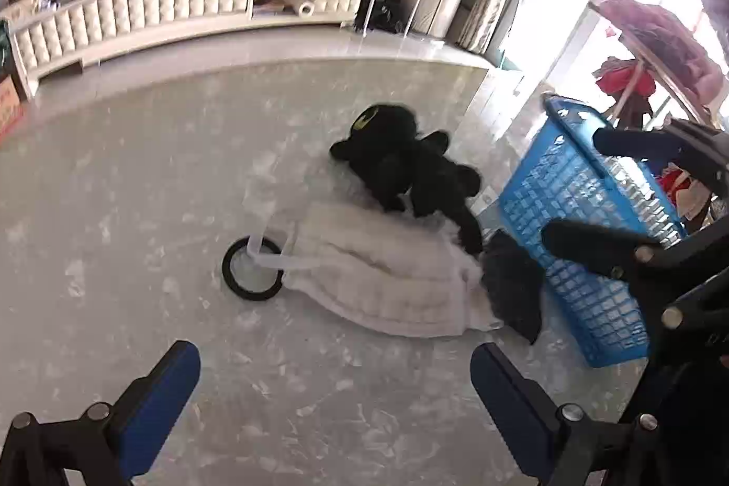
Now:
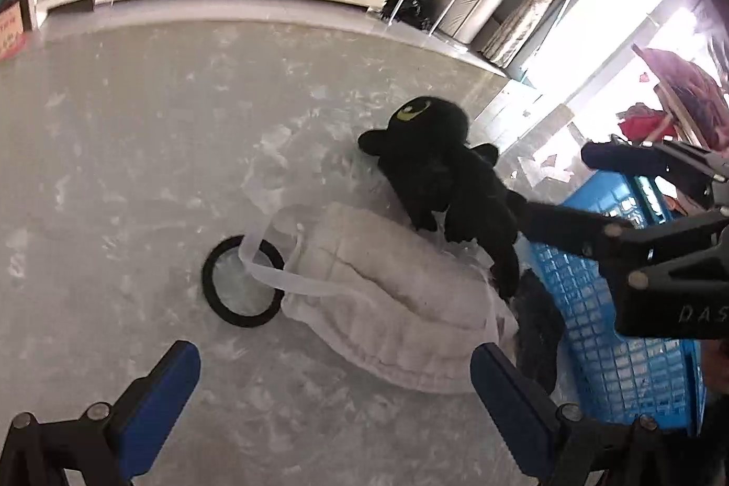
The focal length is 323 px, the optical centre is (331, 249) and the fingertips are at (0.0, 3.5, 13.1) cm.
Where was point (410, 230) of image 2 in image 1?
[380, 212]
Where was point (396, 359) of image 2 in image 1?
[379, 311]
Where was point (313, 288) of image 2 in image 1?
[305, 264]
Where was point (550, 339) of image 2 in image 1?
[531, 288]
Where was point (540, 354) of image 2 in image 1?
[519, 302]
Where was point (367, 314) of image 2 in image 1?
[349, 279]
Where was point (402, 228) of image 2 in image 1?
[373, 212]
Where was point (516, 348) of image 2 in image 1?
[487, 293]
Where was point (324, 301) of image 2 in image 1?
[314, 273]
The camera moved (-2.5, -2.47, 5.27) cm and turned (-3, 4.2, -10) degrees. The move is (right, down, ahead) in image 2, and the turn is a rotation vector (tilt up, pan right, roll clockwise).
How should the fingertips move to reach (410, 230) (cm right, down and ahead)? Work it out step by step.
Same point in image 1: (380, 212)
Lens distortion: small
Without the rotation = (380, 212) rotated by (3, -4.2, 10) degrees = (363, 202)
Disparity in x = 363 - 410 = -47 px
Pixels from centre = 363 - 331 = 32 px
Depth = (focal length * move right - pixels from centre * move ahead) / disparity = (323 * (-2.5) - 32 * 5.27) / (-47) = (-807.5 - 168.64) / (-47) = -976.14 / (-47) = 20.8 cm
Right of the camera = (x - centre x) * depth / focal length = (410 - 331) * 20.8 / 323 = 5.1 cm
Down from the camera = (y - centre y) * depth / focal length = (230 - 249) * 20.8 / 323 = -1.2 cm
From the fingertips = (right, down, depth) - fingertips = (5.1, -1.2, 20.8) - (0.0, 3.5, 13.1) = (5.1, -4.7, 7.7) cm
Between the fingers? no
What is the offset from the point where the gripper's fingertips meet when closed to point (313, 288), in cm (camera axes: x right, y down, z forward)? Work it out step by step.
Same point in image 1: (305, 264)
Lens distortion: small
Without the rotation = (305, 264) rotated by (3, -4.2, 10) degrees = (280, 240)
Disparity in y = 240 - 288 = -48 px
Pixels from centre = 240 - 249 = -9 px
Depth = (focal length * move down - pixels from centre * move ahead) / disparity = (323 * (-2.47) - (-9) * 5.27) / (-48) = (-797.81 - (-47.43)) / (-48) = -750.38 / (-48) = 15.6 cm
Right of the camera = (x - centre x) * depth / focal length = (313 - 331) * 15.6 / 323 = -0.9 cm
Down from the camera = (y - centre y) * depth / focal length = (288 - 249) * 15.6 / 323 = 1.9 cm
From the fingertips = (right, down, depth) - fingertips = (-0.9, 1.9, 15.6) - (0.0, 3.5, 13.1) = (-0.9, -1.6, 2.5) cm
Between the fingers? no
